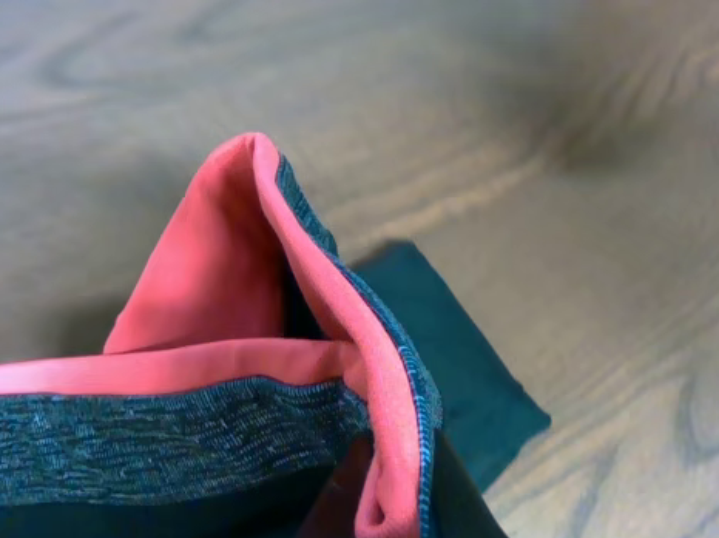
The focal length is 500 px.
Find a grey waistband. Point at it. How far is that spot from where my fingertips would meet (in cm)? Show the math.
Where the fingertips would meet: pixel (382, 455), depth ≈ 9.5 cm
Grey waistband: pixel (192, 446), depth ≈ 17.7 cm
Forward = object depth - fingertip depth = 17.7 - 9.5 = 8.2 cm
Right of the fingertips ≈ -6.8 cm
Down from the fingertips ≈ 2.6 cm
Distance = sqrt(forward^2 + right^2 + down^2) = sqrt(8.2^2 + (-6.8)^2 + 2.6^2) = 11.0 cm
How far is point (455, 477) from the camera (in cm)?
7.2
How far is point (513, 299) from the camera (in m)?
0.34
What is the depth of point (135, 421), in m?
0.18
